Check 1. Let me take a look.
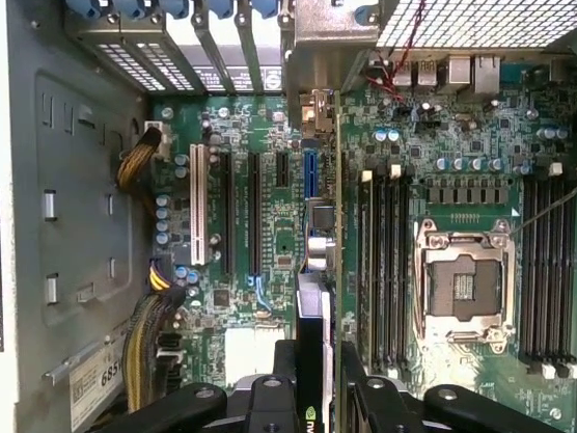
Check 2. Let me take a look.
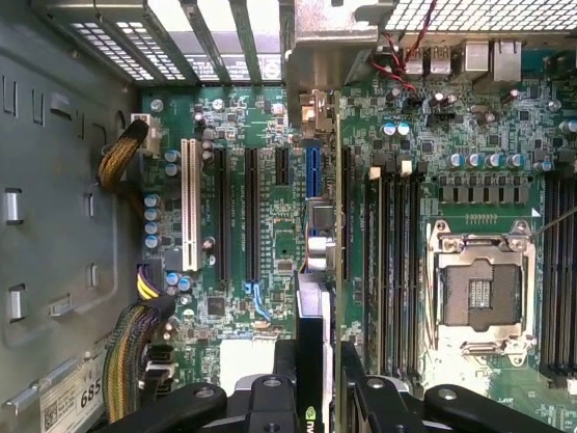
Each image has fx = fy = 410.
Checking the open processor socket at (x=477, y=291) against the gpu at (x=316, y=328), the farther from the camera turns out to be the open processor socket.
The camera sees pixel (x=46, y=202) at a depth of 18 cm.
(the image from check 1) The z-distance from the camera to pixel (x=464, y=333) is 30 cm.
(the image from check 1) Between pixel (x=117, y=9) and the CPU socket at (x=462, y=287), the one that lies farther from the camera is the CPU socket at (x=462, y=287).
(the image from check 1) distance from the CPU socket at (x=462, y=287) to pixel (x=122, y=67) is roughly 27 cm
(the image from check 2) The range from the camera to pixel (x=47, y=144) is 18 cm.
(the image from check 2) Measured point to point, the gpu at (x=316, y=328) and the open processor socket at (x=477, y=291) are 18 cm apart.
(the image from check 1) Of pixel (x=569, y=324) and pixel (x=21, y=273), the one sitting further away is pixel (x=569, y=324).
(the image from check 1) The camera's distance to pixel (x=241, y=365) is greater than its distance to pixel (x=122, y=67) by 6 cm.
